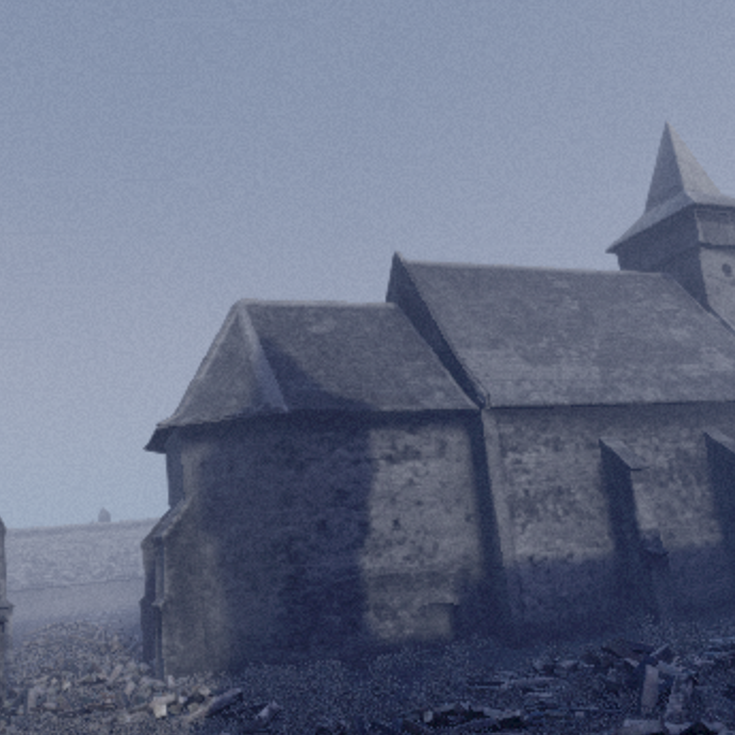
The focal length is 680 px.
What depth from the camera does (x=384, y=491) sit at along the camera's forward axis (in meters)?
19.5

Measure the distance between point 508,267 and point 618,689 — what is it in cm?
1876

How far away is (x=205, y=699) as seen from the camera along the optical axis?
40.5 feet

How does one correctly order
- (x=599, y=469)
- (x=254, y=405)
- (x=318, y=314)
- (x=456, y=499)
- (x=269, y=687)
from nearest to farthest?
1. (x=269, y=687)
2. (x=254, y=405)
3. (x=456, y=499)
4. (x=599, y=469)
5. (x=318, y=314)

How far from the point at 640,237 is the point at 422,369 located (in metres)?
15.2

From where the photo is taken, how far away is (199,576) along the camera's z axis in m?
18.3

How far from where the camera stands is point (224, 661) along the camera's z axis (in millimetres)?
17568

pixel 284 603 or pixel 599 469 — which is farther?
pixel 599 469

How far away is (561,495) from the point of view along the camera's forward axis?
2123cm

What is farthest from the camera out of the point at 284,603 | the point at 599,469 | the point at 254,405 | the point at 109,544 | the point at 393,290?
the point at 109,544

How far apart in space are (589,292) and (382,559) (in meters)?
14.6

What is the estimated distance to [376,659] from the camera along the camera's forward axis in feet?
55.8

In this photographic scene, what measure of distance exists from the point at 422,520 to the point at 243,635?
606cm

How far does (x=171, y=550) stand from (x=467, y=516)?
344 inches

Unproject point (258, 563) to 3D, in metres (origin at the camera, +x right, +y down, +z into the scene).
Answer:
(-2.99, 5.42, 17.96)

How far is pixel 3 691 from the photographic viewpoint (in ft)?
43.9

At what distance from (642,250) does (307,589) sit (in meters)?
22.4

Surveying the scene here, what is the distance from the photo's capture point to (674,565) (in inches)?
876

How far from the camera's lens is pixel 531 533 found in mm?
20381

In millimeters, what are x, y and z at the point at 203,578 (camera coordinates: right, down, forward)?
(-4644, 6006, 18284)

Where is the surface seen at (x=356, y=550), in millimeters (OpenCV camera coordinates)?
(-327, 5133, 18553)

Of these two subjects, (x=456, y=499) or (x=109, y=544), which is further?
(x=109, y=544)
